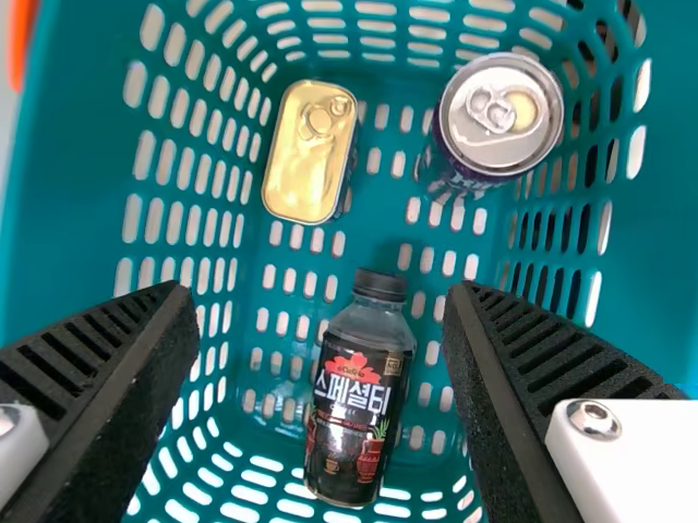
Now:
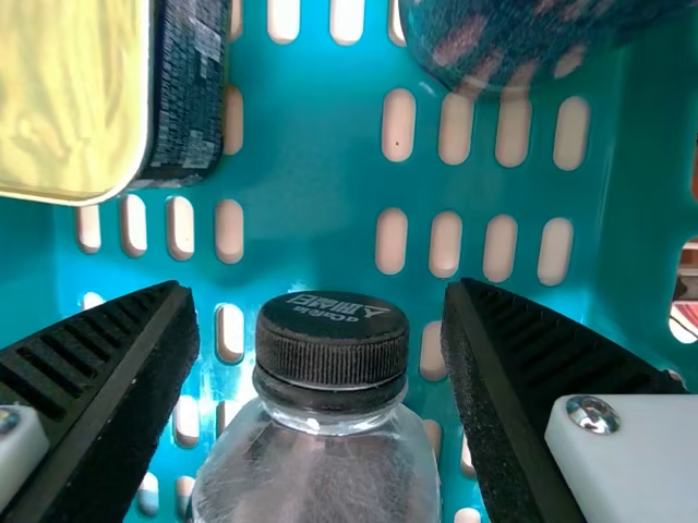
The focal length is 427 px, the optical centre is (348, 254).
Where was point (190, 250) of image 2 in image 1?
[319, 250]
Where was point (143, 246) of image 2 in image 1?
[298, 246]
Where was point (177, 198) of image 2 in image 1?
[317, 229]
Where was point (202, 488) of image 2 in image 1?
[332, 325]
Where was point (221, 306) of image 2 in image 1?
[328, 276]
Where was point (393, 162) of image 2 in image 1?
[408, 224]
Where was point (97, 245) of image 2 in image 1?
[278, 244]
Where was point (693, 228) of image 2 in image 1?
[508, 257]
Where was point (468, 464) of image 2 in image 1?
[428, 361]
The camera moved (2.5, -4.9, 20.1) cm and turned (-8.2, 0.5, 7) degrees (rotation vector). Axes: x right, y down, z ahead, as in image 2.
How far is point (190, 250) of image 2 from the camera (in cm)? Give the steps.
Same point in image 1: (319, 250)
Lens distortion: small
Without the rotation = (319, 250) rotated by (8.2, -0.5, -7) degrees = (311, 192)
Shift in x = 311 - 190 = 121 px
Pixels from centre = 311 - 348 = -37 px
Depth = (focal length * move right - pixels from centre * move ahead) / shift = (427 * 2.5 - (-37) * 20.1) / 121 = (1067.5 - (-743.7)) / 121 = 1811.2 / 121 = 15.0 cm
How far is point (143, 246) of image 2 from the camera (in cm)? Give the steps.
Same point in image 1: (298, 246)
Lens distortion: small
Without the rotation = (298, 246) rotated by (8.2, -0.5, -7) degrees = (289, 191)
Shift in x = 289 - 143 = 146 px
Pixels from centre = 289 - 348 = -59 px
Depth = (focal length * move right - pixels from centre * move ahead) / shift = (427 * 2.5 - (-59) * 20.1) / 146 = (1067.5 - (-1185.9)) / 146 = 2253.4 / 146 = 15.4 cm
